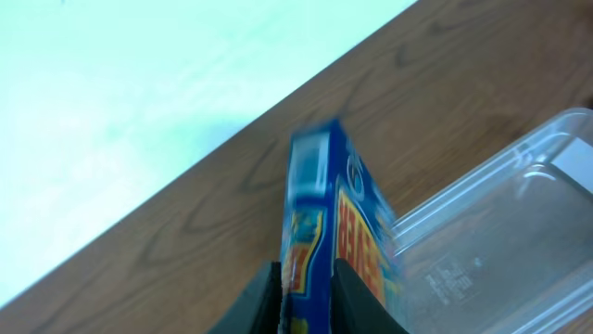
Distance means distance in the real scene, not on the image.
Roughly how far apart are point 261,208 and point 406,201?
207mm

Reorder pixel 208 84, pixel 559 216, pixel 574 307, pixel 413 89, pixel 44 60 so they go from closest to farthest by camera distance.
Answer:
pixel 574 307, pixel 44 60, pixel 559 216, pixel 208 84, pixel 413 89

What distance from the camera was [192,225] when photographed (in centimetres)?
47.6

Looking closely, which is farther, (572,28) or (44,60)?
(572,28)

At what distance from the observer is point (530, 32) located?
0.462m

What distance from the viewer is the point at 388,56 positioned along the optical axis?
51.8 centimetres

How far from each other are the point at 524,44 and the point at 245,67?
1.404ft

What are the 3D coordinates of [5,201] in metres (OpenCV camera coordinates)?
(-0.382, 0.044, 0.387)

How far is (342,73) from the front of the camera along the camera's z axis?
52.9 centimetres

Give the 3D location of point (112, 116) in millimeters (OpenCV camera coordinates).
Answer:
(-243, -67, 388)

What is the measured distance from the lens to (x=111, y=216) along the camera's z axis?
502 millimetres

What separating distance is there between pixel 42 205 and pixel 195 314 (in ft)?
0.869

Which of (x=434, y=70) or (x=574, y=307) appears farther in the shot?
(x=434, y=70)

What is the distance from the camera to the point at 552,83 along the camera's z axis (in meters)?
0.415

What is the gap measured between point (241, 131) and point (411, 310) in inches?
14.86

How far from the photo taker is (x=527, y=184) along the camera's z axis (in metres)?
0.366

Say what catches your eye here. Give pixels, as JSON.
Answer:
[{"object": "blue box", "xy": [324, 209]}]

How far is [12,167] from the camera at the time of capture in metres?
0.363
